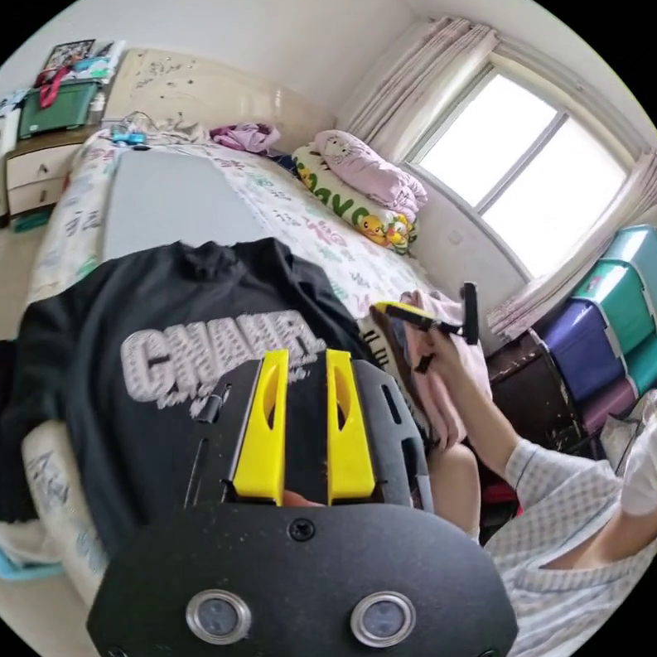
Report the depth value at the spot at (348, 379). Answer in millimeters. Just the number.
99
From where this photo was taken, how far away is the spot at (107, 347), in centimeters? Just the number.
25.3
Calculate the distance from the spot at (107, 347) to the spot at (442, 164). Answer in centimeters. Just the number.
257.5
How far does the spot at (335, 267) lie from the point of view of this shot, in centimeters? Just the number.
84.7
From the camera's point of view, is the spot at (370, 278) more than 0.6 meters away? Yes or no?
Yes
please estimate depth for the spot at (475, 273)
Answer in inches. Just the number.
62.2
